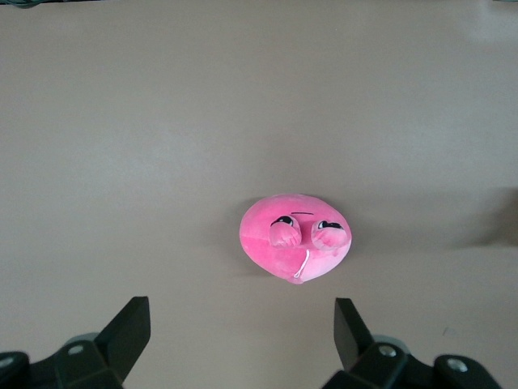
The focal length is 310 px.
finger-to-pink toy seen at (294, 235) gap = 27 centimeters.
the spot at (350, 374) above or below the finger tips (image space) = Below.
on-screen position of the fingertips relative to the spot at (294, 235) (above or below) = Below.
